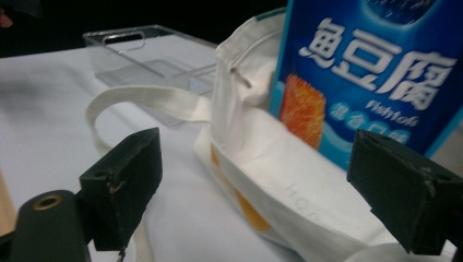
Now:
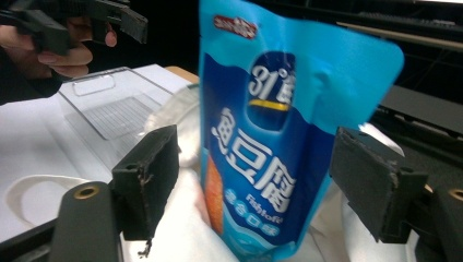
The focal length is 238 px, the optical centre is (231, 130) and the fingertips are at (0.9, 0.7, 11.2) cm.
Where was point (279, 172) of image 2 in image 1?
[419, 65]
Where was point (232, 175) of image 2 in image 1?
[341, 86]
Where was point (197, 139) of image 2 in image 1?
[265, 75]
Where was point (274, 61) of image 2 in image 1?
out of view
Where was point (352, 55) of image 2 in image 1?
out of view
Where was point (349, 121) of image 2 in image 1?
out of view
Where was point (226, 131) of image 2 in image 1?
[327, 43]
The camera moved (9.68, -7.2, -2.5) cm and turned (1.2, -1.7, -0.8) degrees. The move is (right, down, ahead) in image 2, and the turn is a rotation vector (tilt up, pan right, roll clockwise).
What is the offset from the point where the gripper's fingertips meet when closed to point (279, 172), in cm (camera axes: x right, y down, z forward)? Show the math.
Match in image 1: (419, 65)
Lens distortion: small
Without the rotation = (419, 65) rotated by (-1.2, 1.7, 0.8) degrees = (431, 72)
Disparity in x = 431 - 279 = 152 px
Pixels from centre = 431 - 231 = 200 px
Depth = (focal length · move right - pixels from centre · move ahead) / disparity = (238 · 9.68 - 200 · (-2.5)) / 152 = (2303.84 - (-500)) / 152 = 2803.84 / 152 = 18.4 cm
Right of the camera = (x - centre x) · depth / focal length = (279 - 231) · 18.4 / 238 = 3.7 cm
Down from the camera = (y - centre y) · depth / focal length = (172 - 130) · 18.4 / 238 = 3.2 cm
Offset = (right, down, depth) - fingertips = (3.7, 3.2, 18.4) - (0.9, 0.7, 11.2) = (2.8, 2.5, 7.2) cm
Between the fingers? no
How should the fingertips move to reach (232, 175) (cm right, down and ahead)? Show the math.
Match in image 1: (341, 86)
Lens distortion: small
Without the rotation = (341, 86) rotated by (-1.2, 1.7, 0.8) degrees = (350, 92)
Disparity in x = 350 - 232 = 118 px
Pixels from centre = 350 - 231 = 119 px
Depth = (focal length · move right - pixels from centre · move ahead) / disparity = (238 · 9.68 - 119 · (-2.5)) / 118 = (2303.84 - (-297.5)) / 118 = 2601.34 / 118 = 22.0 cm
Right of the camera = (x - centre x) · depth / focal length = (232 - 231) · 22.0 / 238 = 0.1 cm
Down from the camera = (y - centre y) · depth / focal length = (175 - 130) · 22.0 / 238 = 4.2 cm
Offset = (right, down, depth) - fingertips = (0.1, 4.2, 22.0) - (0.9, 0.7, 11.2) = (-0.8, 3.5, 10.8) cm
Between the fingers? no
